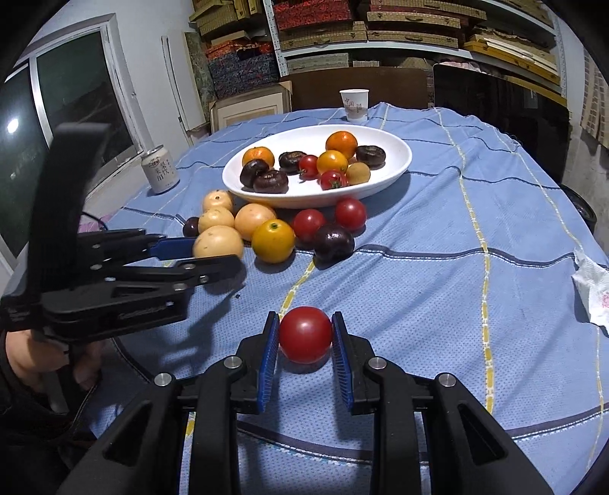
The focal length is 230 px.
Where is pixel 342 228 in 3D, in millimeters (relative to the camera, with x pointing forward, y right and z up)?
(186, 29, 25)

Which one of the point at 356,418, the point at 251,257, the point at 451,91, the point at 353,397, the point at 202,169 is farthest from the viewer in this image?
the point at 451,91

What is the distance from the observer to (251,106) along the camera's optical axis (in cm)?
128.4

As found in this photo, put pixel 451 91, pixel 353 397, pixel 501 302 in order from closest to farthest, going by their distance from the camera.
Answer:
pixel 353 397 → pixel 501 302 → pixel 451 91

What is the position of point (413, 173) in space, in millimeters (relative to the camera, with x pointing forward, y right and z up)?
(280, 146, 117)

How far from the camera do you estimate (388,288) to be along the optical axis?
16.7 cm

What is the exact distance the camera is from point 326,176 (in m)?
0.24

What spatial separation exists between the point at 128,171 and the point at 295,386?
151.6cm

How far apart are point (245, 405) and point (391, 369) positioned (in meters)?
0.05

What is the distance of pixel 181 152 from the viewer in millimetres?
1344

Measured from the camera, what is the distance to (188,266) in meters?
0.13

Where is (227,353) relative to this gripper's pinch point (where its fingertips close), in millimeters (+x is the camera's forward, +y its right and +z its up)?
(16, -55, -28)

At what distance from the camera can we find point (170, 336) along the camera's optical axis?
16.3cm

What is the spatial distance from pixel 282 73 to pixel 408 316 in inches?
63.52

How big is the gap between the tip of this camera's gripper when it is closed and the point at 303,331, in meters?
0.01

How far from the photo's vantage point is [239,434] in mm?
104

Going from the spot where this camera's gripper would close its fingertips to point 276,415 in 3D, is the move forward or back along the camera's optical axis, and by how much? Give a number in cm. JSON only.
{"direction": "back", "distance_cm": 1.9}

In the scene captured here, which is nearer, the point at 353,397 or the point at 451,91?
the point at 353,397

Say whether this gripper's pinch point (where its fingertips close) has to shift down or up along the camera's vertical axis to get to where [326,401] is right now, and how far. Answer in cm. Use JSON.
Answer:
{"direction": "down", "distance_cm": 4.2}

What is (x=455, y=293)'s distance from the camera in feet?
0.48

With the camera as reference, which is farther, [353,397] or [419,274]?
[419,274]

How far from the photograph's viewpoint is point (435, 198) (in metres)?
0.23

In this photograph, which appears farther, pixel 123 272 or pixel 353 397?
pixel 123 272

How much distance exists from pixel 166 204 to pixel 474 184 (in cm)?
48.6

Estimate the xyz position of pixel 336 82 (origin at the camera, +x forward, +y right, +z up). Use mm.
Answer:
(1086, 181, 1047)

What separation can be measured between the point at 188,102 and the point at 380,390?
6.098ft

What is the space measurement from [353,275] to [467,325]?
9.4 centimetres
